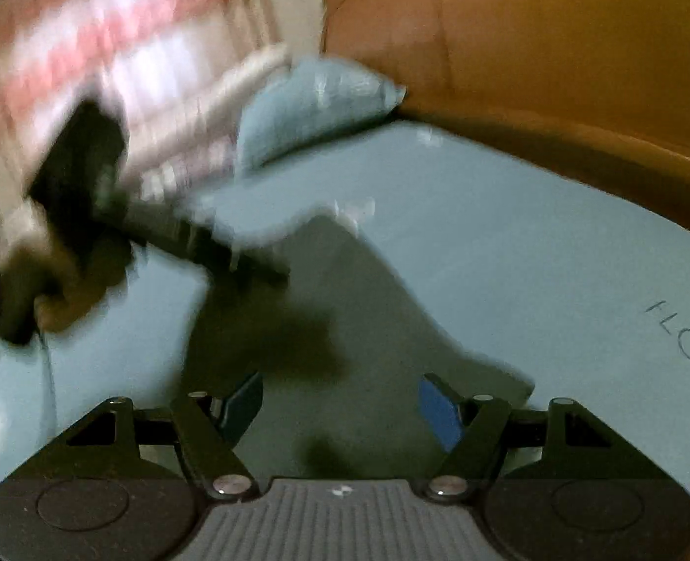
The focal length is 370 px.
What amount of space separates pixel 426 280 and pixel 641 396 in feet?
0.442

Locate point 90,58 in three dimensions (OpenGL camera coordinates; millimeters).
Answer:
(-1685, 1502, -1663)

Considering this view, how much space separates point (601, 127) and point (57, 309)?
1.432 ft

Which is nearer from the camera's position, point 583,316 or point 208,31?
point 583,316

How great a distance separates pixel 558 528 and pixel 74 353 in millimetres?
400

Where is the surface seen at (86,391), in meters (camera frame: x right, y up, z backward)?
(-0.208, -0.086, -0.231)

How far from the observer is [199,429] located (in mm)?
79

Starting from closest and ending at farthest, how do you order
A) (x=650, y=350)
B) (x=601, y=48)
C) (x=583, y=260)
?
(x=650, y=350)
(x=583, y=260)
(x=601, y=48)

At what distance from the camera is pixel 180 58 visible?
1.887 metres

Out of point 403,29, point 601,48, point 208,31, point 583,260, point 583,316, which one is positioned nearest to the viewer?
point 583,316

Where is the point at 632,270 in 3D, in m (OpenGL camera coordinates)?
(0.160, 0.008, -0.159)

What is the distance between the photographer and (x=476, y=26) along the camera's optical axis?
377mm

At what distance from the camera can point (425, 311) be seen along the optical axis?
186 millimetres

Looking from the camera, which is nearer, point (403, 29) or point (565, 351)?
point (565, 351)

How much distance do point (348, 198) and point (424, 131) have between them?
23.0 centimetres

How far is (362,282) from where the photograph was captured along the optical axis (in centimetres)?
21.9

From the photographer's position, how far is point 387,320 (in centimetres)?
18.5

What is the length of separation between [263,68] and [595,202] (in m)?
0.828

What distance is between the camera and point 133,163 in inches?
33.26

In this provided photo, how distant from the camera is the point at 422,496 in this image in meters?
0.053

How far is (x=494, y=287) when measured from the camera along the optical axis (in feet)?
0.618

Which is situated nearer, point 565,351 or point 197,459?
point 197,459

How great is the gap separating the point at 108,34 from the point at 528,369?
109.00 inches
